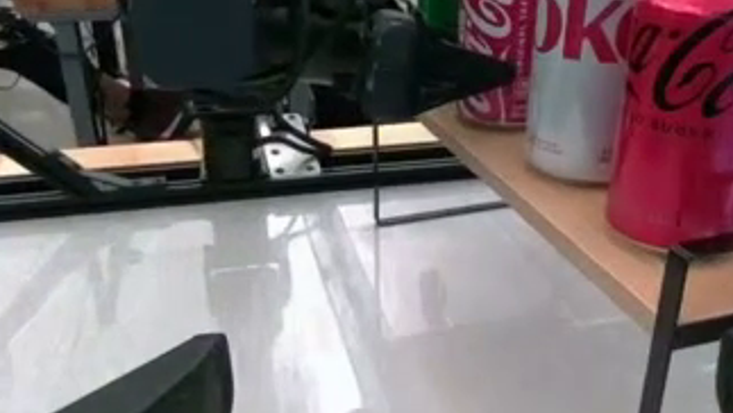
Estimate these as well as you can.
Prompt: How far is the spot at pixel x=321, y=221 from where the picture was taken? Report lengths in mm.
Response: That's 706 millimetres.

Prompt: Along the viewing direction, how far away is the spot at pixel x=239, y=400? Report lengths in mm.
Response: The spot at pixel x=239, y=400 sits about 473 millimetres away.

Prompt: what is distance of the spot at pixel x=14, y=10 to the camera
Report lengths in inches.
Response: It's roughly 87.2 inches from the lens.

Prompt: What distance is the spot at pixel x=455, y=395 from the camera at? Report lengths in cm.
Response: Around 47.0 centimetres.

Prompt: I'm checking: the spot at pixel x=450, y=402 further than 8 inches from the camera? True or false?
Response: true

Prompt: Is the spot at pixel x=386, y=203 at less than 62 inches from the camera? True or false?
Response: true

